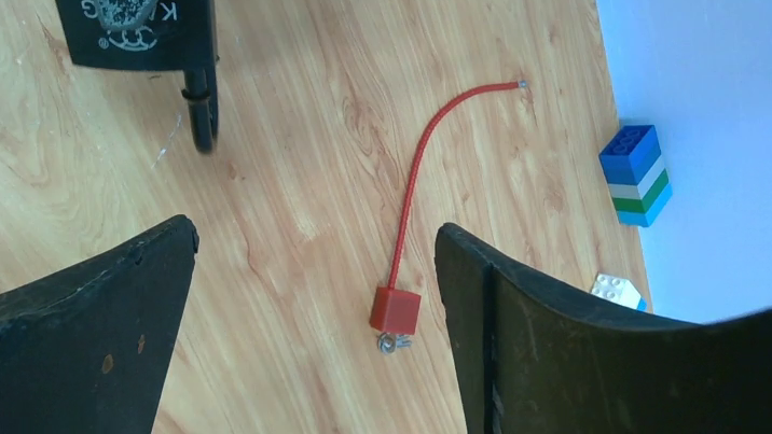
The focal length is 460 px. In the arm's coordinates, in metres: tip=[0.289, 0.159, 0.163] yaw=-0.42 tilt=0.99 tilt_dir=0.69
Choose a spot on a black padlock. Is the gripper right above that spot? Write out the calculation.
Black padlock: at (169, 45)
Spot straight below the gripper: (182, 198)
Error right in the picture ≈ -0.033 m
Error up in the picture ≈ 0.064 m
Picture right, in the arm's axes = (cos(yaw), sin(yaw)) = (cos(-0.42), sin(-0.42)) = (0.913, -0.408)
Picture up, in the arm's axes = (-sin(yaw), cos(yaw)) = (0.408, 0.913)
Move = error right * picture right + error up * picture up = -0.033 * (0.913, -0.408) + 0.064 * (0.408, 0.913) = (-0.004, 0.072) m
Target = tip + move = (0.289, 0.159) + (-0.004, 0.072) = (0.285, 0.231) m
Distance to move = sqrt((-0.004)^2 + 0.072^2) = 0.072 m
Lined up (within 0.02 m)? 0.072 >= 0.02, so no
